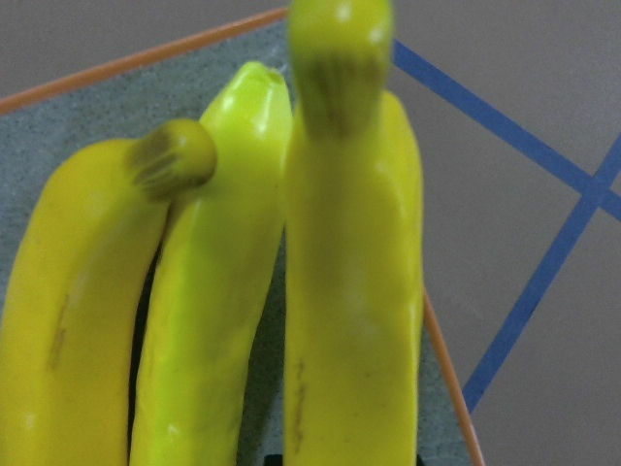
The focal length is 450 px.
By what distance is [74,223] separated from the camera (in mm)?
122

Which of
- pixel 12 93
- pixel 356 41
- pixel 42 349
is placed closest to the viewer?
pixel 356 41

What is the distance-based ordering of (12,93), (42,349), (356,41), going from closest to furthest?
1. (356,41)
2. (42,349)
3. (12,93)

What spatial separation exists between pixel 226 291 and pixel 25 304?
0.058m

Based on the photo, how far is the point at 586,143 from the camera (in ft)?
0.714

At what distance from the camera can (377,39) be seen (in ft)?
0.349

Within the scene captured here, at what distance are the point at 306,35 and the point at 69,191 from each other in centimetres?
7.5

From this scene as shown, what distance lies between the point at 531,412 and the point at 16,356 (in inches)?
8.63

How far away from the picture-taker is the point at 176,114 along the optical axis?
0.149 m

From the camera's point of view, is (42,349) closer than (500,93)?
Yes

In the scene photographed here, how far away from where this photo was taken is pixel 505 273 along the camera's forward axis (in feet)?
0.710

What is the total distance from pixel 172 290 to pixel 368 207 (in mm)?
59

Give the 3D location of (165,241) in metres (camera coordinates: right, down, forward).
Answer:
(-0.041, 0.002, 0.126)

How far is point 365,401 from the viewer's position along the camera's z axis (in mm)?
114

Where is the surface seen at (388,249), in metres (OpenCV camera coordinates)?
(0.019, 0.004, 0.112)

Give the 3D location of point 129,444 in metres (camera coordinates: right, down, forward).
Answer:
(-0.056, 0.064, 0.138)

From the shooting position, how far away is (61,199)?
123 mm

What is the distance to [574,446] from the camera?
22.2cm

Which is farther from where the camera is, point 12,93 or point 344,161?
point 12,93

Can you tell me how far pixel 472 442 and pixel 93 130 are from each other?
0.541ft

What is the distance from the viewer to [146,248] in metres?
0.127

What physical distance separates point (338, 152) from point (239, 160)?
2.6 cm

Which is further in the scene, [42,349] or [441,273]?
[441,273]
